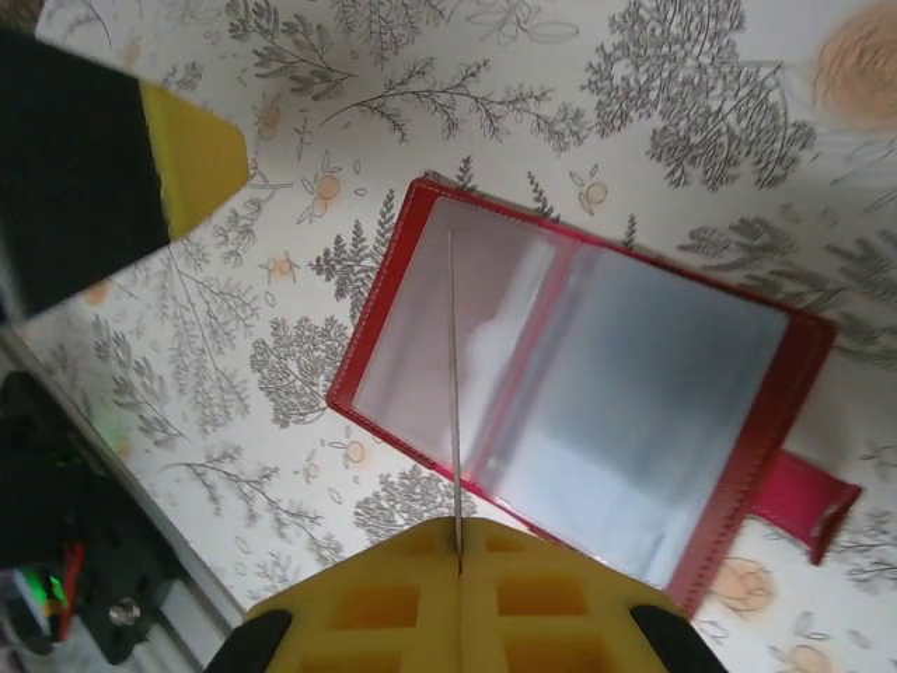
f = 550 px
Input: Tell me how wide the card holder is.
[A] 10cm
[B] 17cm
Output: [A] 10cm
Input: What size is the card holder along its longest edge?
[A] 9cm
[B] 27cm
[C] 47cm
[D] 16cm
Output: [D] 16cm
